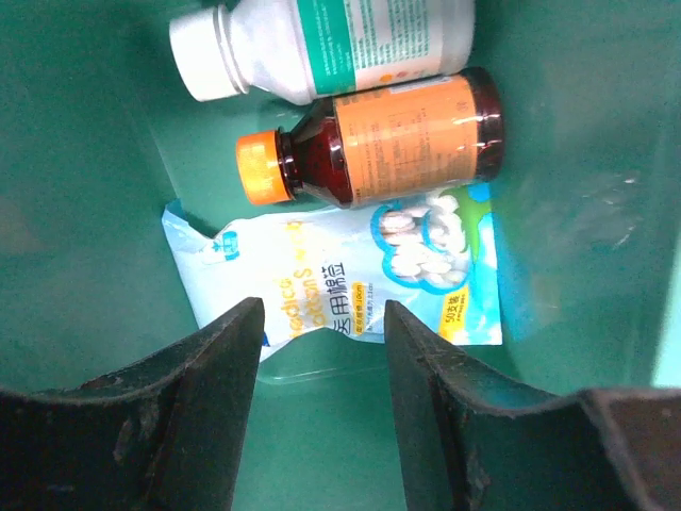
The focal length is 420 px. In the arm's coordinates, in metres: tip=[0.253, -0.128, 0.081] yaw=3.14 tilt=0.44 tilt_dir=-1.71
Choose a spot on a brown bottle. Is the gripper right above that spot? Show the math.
Brown bottle: at (415, 137)
Spot straight below the gripper: (337, 259)
Gap right in the picture ≈ 0.028 m
Gap up in the picture ≈ 0.056 m
Picture right, in the arm's axes = (cos(yaw), sin(yaw)) = (cos(3.14), sin(3.14)) = (-1.000, 0.002)
Picture up, in the arm's axes = (-sin(yaw), cos(yaw)) = (-0.002, -1.000)
Move = gap right * picture right + gap up * picture up = 0.028 * (-1.000, 0.002) + 0.056 * (-0.002, -1.000) = (-0.028, -0.056) m
Goal = tip + move = (0.253, -0.128) + (-0.028, -0.056) = (0.225, -0.184) m
Length of the move = sqrt((-0.028)^2 + (-0.056)^2) = 0.063 m
Lined up (within 0.02 m)? 0.063 >= 0.02, so no
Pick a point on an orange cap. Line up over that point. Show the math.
Orange cap: at (256, 149)
Spot straight below the gripper: (337, 259)
Gap right in the picture ≈ -0.031 m
Gap up in the picture ≈ 0.052 m
Picture right, in the arm's axes = (cos(yaw), sin(yaw)) = (cos(3.14), sin(3.14)) = (-1.000, 0.002)
Picture up, in the arm's axes = (-sin(yaw), cos(yaw)) = (-0.002, -1.000)
Move = gap right * picture right + gap up * picture up = -0.031 * (-1.000, 0.002) + 0.052 * (-0.002, -1.000) = (0.031, -0.052) m
Goal = tip + move = (0.253, -0.128) + (0.031, -0.052) = (0.284, -0.180) m
Length of the move = sqrt(0.031^2 + (-0.052)^2) = 0.061 m
Already lined up (within 0.02 m)? 0.061 >= 0.02, so no
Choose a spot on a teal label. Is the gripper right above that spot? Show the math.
Teal label: at (322, 16)
Spot straight below the gripper: (337, 259)
Gap right in the picture ≈ -0.005 m
Gap up in the picture ≈ 0.095 m
Picture right, in the arm's axes = (cos(yaw), sin(yaw)) = (cos(3.14), sin(3.14)) = (-1.000, 0.002)
Picture up, in the arm's axes = (-sin(yaw), cos(yaw)) = (-0.002, -1.000)
Move = gap right * picture right + gap up * picture up = -0.005 * (-1.000, 0.002) + 0.095 * (-0.002, -1.000) = (0.005, -0.095) m
Goal = tip + move = (0.253, -0.128) + (0.005, -0.095) = (0.258, -0.223) m
Length of the move = sqrt(0.005^2 + (-0.095)^2) = 0.095 m
Lined up (within 0.02 m)? 0.095 >= 0.02, so no
